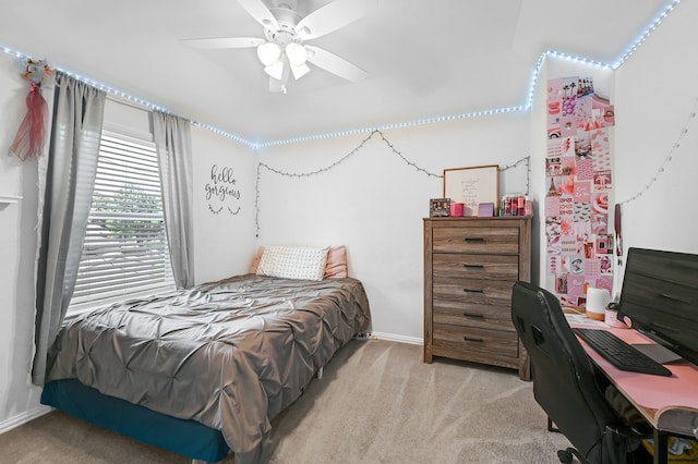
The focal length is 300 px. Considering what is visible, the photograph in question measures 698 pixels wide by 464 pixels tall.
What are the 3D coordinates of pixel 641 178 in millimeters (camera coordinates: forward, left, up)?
(1591, -1562, 288)

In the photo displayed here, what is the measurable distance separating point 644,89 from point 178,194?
3.28m

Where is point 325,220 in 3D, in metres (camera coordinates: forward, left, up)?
(3.39, 0.27, 0.13)

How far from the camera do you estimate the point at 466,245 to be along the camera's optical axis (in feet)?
7.95

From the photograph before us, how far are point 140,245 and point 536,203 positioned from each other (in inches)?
129

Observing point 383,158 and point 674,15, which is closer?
point 674,15

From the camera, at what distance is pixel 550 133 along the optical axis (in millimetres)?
2037

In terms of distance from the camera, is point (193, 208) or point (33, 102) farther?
point (193, 208)

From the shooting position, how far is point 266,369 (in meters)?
1.51

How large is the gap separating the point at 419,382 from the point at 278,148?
2.92m

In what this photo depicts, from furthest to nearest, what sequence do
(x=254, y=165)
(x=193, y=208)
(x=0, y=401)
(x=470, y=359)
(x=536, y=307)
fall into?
(x=254, y=165), (x=193, y=208), (x=470, y=359), (x=0, y=401), (x=536, y=307)

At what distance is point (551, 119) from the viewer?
2.03 metres

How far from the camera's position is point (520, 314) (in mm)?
1229

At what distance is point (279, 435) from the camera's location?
1676 millimetres

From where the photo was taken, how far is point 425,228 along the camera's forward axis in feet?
8.41

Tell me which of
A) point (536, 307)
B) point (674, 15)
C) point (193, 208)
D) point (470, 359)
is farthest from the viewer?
point (193, 208)

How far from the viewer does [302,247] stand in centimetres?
338

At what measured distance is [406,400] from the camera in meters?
2.02

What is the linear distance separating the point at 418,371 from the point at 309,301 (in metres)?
1.07

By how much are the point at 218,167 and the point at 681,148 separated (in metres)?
3.43

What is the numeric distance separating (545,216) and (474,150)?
1015mm

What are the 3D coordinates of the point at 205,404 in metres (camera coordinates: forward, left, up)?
(1.33, 0.64, -0.77)
